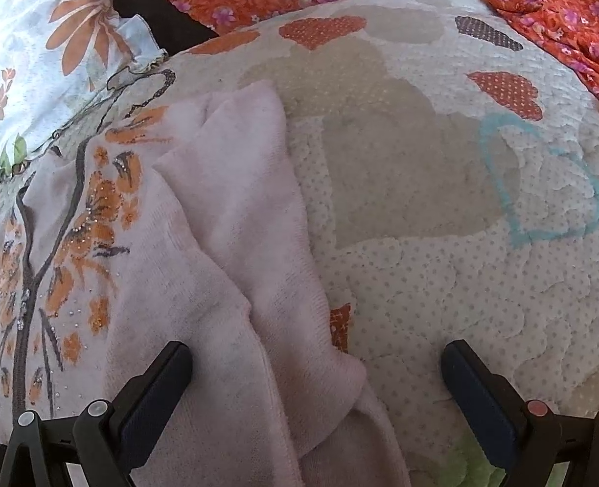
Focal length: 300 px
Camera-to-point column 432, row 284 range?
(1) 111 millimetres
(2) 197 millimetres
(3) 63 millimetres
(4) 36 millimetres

1

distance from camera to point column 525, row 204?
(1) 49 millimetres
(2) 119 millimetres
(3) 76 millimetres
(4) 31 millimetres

2

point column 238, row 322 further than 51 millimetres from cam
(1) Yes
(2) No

1

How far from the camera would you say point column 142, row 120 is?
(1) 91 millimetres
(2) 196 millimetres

2

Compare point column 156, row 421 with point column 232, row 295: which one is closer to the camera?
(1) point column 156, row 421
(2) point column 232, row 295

1

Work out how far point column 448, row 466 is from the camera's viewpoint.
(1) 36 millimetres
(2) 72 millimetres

2

